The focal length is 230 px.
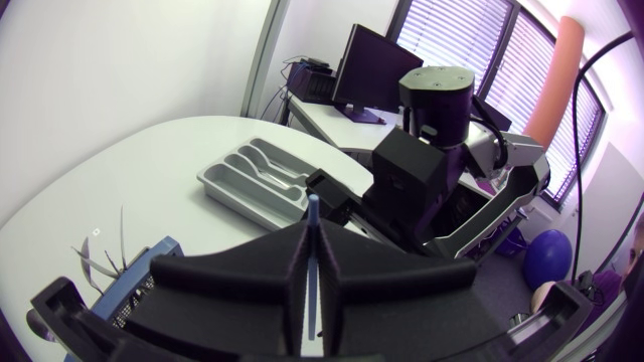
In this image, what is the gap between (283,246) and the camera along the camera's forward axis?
63 millimetres

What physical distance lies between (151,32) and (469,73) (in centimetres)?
80.7

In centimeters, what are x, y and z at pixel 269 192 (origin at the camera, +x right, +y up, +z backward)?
(-10.4, -6.8, -53.6)

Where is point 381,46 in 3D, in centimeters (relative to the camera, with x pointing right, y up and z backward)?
(39.8, 67.5, -114.7)

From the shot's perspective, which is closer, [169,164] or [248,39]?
[169,164]

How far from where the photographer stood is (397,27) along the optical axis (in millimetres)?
1834

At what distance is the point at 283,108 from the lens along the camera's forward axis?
1557 mm

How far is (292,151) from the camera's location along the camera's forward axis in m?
0.83

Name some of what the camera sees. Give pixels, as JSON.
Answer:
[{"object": "organizer", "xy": [236, 193]}]

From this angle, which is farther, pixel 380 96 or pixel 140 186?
pixel 380 96

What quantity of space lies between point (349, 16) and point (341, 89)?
110.1 cm

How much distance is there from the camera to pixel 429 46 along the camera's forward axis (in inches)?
74.25

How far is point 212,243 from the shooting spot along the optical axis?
41.8cm

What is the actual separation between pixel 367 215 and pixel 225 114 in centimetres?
120.1

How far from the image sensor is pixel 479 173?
183 millimetres

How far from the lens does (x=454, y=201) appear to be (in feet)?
5.68

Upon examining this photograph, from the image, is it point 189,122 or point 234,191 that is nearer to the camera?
point 234,191

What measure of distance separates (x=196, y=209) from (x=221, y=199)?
66 millimetres
